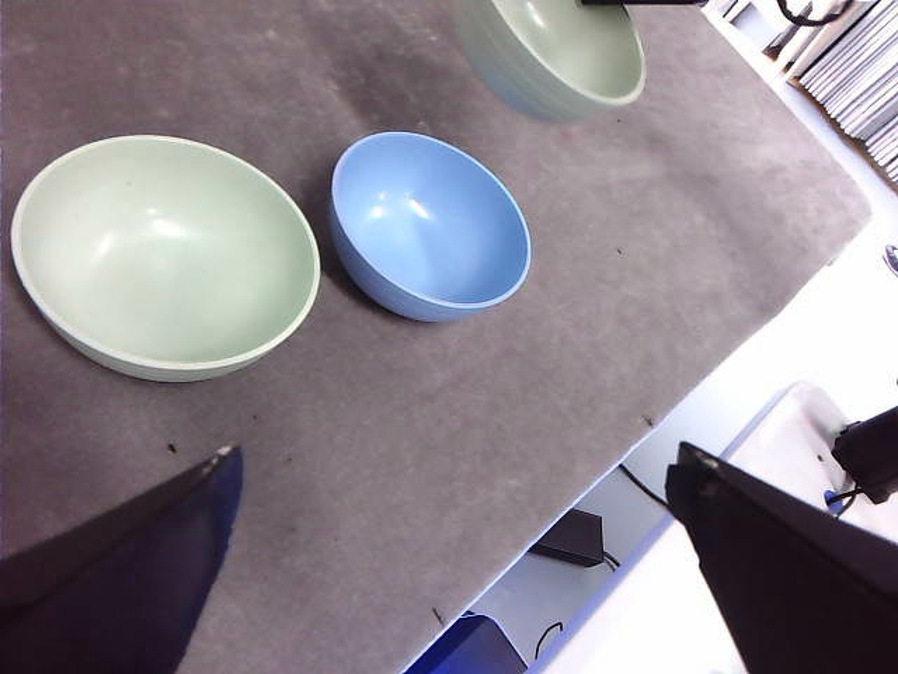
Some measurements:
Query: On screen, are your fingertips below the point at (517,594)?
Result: no
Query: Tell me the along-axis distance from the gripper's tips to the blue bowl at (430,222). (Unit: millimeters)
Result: 345 mm
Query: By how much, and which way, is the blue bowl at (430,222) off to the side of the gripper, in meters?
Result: 0.021 m left
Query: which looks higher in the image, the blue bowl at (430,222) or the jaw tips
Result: the blue bowl at (430,222)
